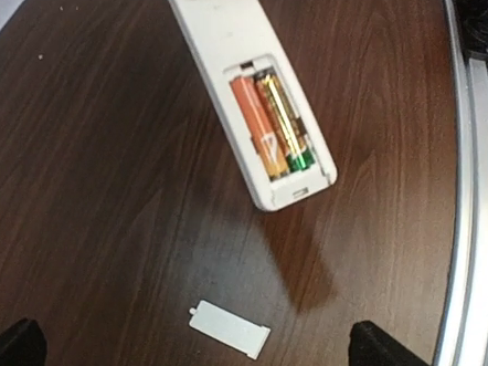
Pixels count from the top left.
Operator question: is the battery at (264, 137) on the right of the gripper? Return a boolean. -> true
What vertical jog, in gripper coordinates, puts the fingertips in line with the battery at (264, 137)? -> 1.2 in up
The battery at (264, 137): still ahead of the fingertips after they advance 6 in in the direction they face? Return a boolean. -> false
